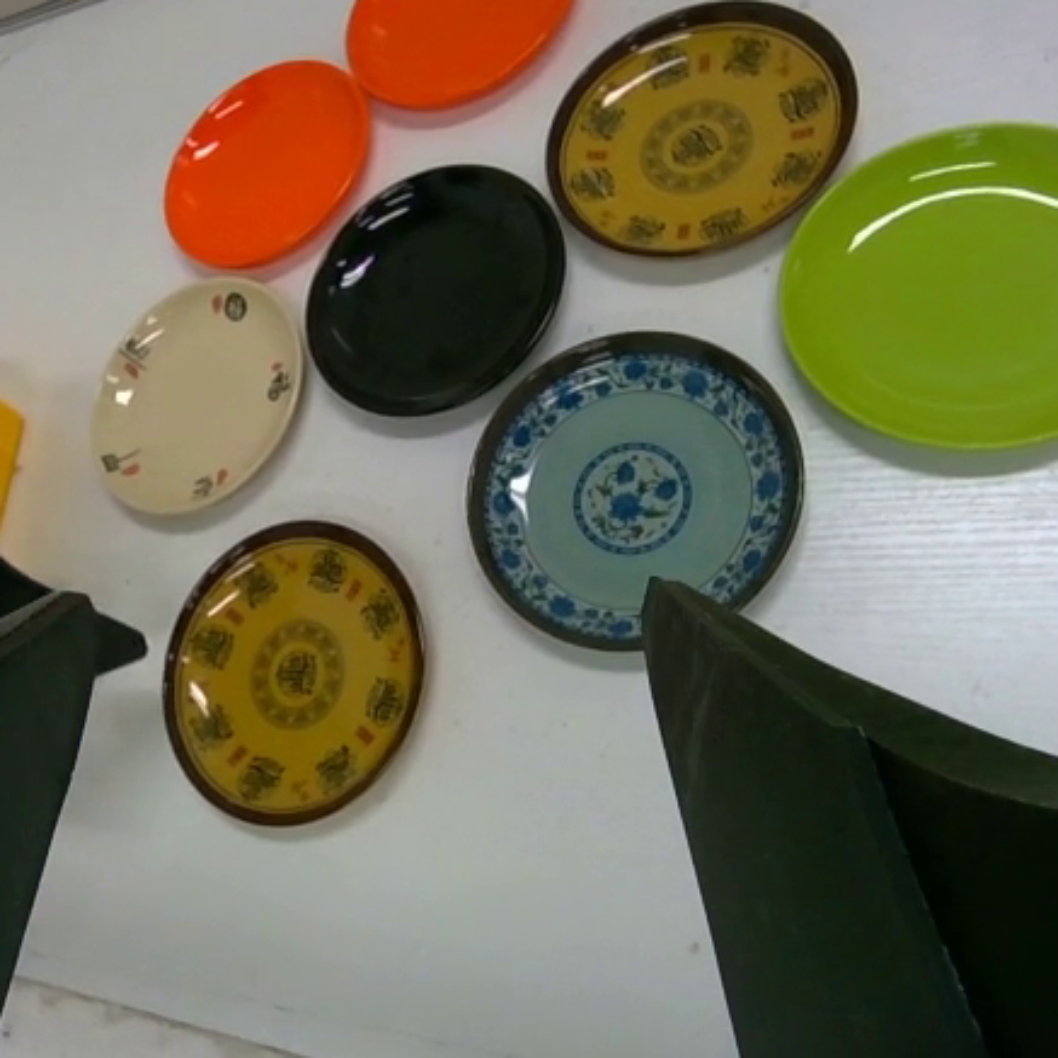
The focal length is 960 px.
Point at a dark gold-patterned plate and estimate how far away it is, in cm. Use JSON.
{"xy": [705, 127], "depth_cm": 48.4}
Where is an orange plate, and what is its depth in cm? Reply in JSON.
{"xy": [269, 161], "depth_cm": 61.2}
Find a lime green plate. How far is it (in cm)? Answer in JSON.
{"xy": [974, 289], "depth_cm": 40.1}
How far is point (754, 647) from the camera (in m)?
0.110
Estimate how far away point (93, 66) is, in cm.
74.3
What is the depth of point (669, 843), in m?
0.387
